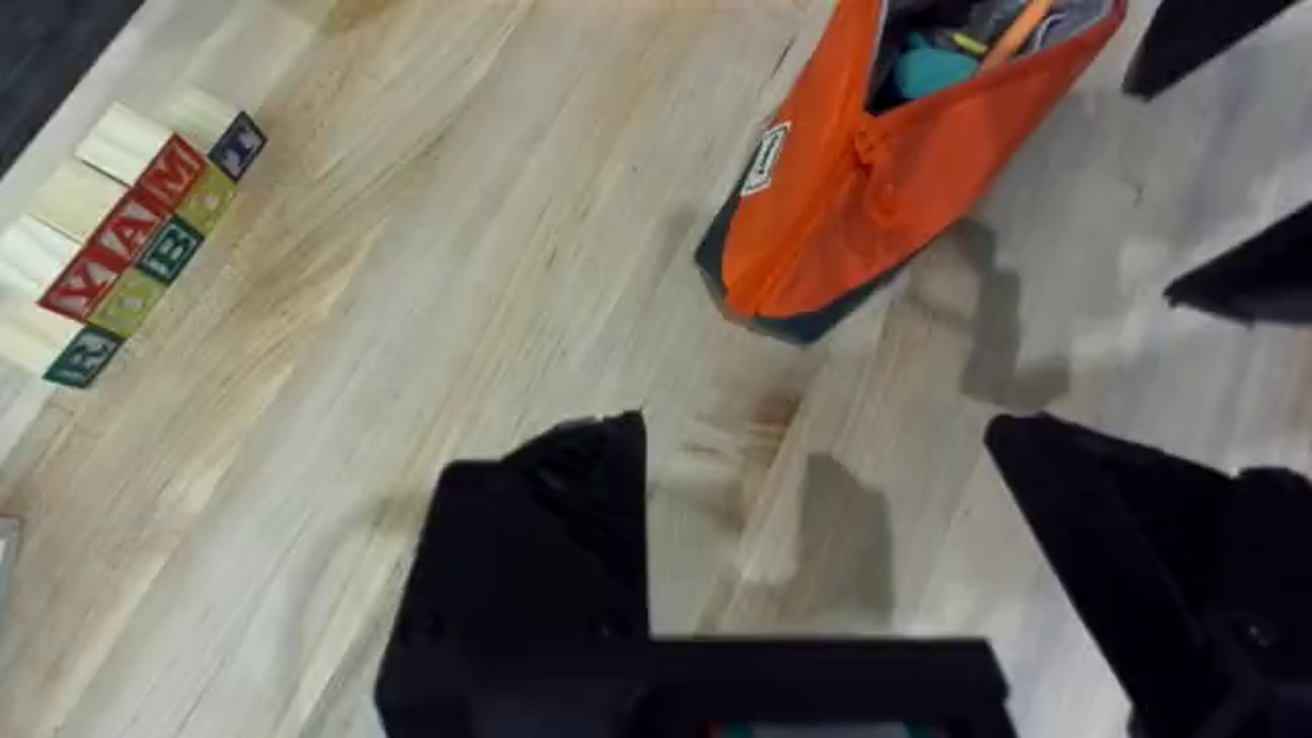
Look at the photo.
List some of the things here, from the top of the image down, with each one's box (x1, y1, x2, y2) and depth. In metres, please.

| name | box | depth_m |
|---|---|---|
| orange pouch | [697, 0, 1125, 340] | 0.307 |
| teal object | [894, 33, 978, 100] | 0.380 |
| wooden letter block | [154, 88, 240, 152] | 0.354 |
| wooden letter block | [76, 102, 172, 187] | 0.319 |
| wooden letter block | [209, 113, 266, 182] | 0.367 |
| wooden letter block | [137, 135, 207, 211] | 0.332 |
| wooden letter block | [29, 158, 127, 244] | 0.312 |
| wooden letter block | [176, 164, 236, 236] | 0.360 |
| wooden letter block | [135, 217, 203, 283] | 0.355 |
| wooden letter block | [88, 269, 166, 338] | 0.350 |
| wooden letter block | [45, 326, 123, 387] | 0.342 |

